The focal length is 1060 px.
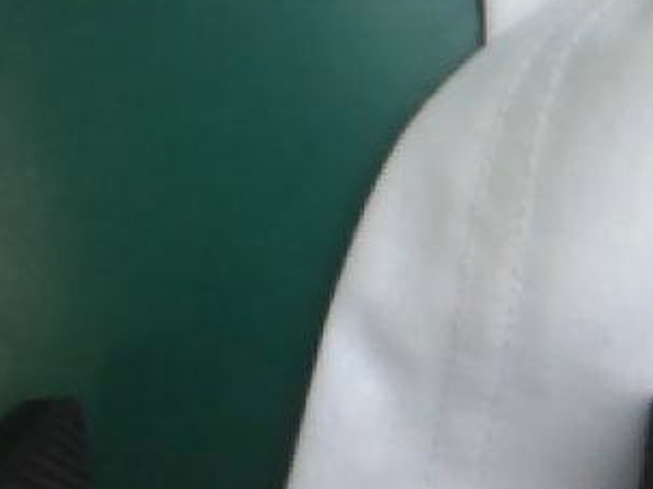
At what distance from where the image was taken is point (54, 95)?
5.03 inches

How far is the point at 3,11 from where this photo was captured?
0.127 m

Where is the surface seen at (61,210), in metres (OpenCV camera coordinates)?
(-0.032, -0.004, 0.129)

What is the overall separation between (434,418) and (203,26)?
5.4 centimetres

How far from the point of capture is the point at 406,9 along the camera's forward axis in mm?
128

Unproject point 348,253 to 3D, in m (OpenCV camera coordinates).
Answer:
(0.003, 0.001, 0.129)

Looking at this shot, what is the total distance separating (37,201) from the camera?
12.9 cm

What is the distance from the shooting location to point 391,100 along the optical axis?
0.425 ft

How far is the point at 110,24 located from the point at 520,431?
0.224 feet

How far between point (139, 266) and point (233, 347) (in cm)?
1.5

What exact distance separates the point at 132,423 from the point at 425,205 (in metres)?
0.044

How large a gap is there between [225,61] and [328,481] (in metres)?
0.051

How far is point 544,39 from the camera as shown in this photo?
12.5cm

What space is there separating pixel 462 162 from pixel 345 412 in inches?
1.27

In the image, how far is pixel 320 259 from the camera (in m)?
0.130

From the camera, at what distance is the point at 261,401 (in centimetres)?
13.1

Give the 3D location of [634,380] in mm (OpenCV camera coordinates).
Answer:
(36, 16, 124)

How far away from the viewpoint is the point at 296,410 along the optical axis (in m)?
0.131
